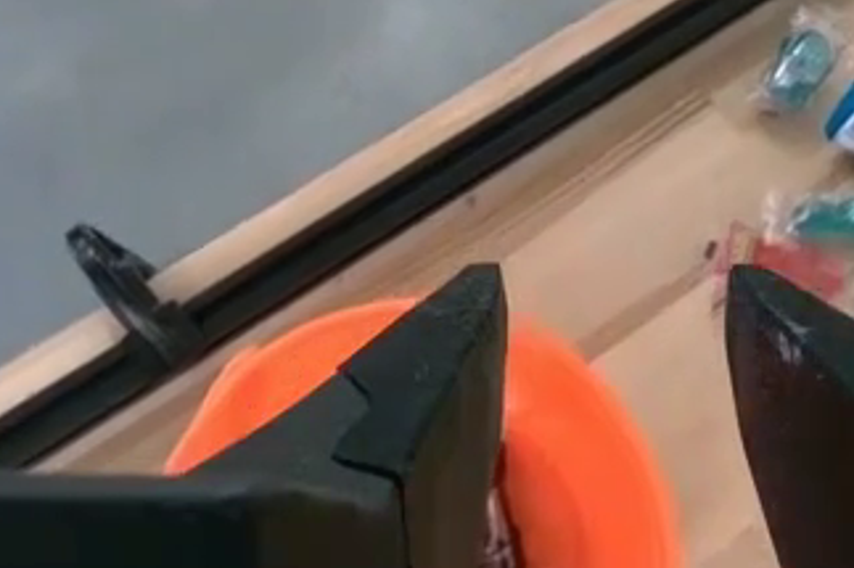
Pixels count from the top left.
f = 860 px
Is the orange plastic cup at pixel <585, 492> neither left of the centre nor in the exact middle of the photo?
yes
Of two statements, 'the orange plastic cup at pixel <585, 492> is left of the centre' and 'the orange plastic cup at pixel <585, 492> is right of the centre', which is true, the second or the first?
the second
